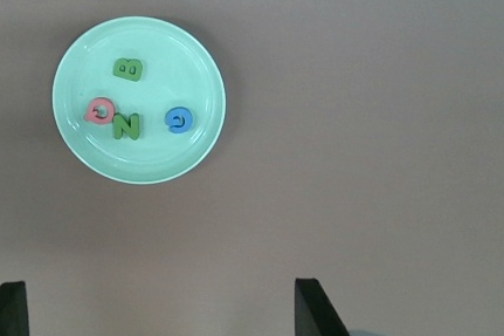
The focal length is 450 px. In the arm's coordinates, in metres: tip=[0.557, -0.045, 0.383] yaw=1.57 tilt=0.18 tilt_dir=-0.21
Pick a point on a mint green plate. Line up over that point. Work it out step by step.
Mint green plate: at (179, 73)
Going straight down, the gripper lands at: (190, 79)
Offset right in the image ~ -0.012 m
Offset up in the image ~ 0.007 m
Image right, in the arm's axes = (cos(yaw), sin(yaw)) = (cos(1.57), sin(1.57)) = (0.001, 1.000)
Image up, in the arm's axes = (-sin(yaw), cos(yaw)) = (-1.000, 0.001)
Move = offset right * image right + offset up * image up = -0.012 * (0.001, 1.000) + 0.007 * (-1.000, 0.001) = (-0.007, -0.012) m
Goal = tip + move = (0.557, -0.045) + (-0.007, -0.012) = (0.550, -0.057) m
Distance to move = sqrt((-0.007)**2 + (-0.012)**2) = 0.014 m
Already lined up (within 0.02 m)? 0.014 < 0.02, so yes
